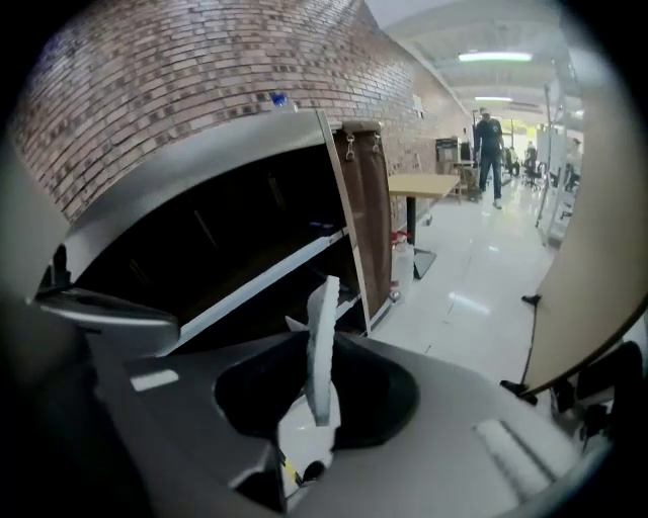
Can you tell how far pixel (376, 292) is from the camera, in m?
0.683 meters.
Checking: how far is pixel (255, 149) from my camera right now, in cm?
22.4 centimeters.
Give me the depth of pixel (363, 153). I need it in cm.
38.7 centimeters.
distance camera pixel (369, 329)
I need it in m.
0.696 meters.
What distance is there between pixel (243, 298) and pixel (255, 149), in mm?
309 millimeters.
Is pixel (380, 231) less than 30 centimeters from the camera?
No.
